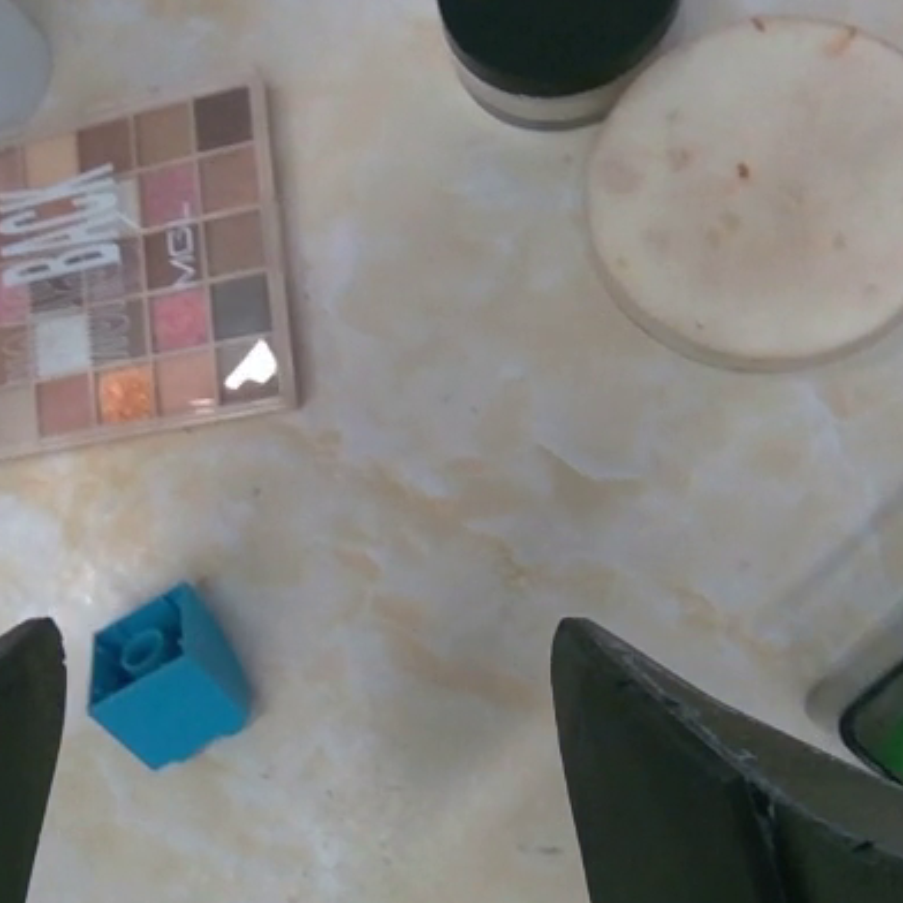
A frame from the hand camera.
If motion from the blue cube seen at (x=167, y=678)'s position to the beige disc's position continued one more equal step, would it end up to the left or right of the beige disc?
A. right
B. left
A
If you crop this photo a little at a time from the top edge, which of the beige disc or the blue cube seen at (x=167, y=678) gets cut off first?
A. the beige disc
B. the blue cube
A
If this photo were rotated 180 degrees, would the beige disc end up left of centre?
A. no
B. yes
B
If claim one is that the beige disc is narrower than the blue cube seen at (x=167, y=678) and claim two is that the beige disc is wider than the blue cube seen at (x=167, y=678), which is mistaken, claim one or claim two?
A. claim one
B. claim two
A
If a claw at its widest opening fit the blue cube seen at (x=167, y=678) with no room to spare, could it pick up the beige disc?
A. no
B. yes
A
Looking from the bottom of the picture upward, is the beige disc seen later than the blue cube seen at (x=167, y=678)?
A. no
B. yes
B
